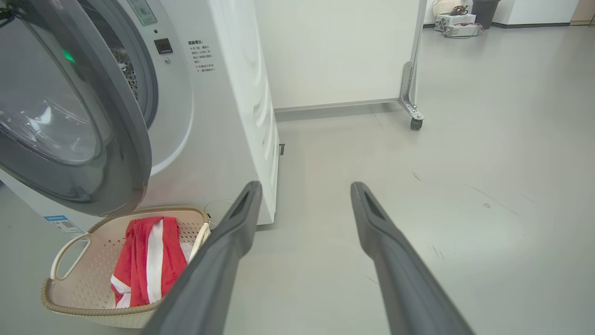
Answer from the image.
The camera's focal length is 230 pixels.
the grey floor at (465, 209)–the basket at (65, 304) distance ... 36.6 inches
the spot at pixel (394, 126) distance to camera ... 39.0 inches
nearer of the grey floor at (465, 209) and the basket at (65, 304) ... the basket
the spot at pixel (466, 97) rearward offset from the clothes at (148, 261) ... 26.8 inches
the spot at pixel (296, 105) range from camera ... 41.5 inches
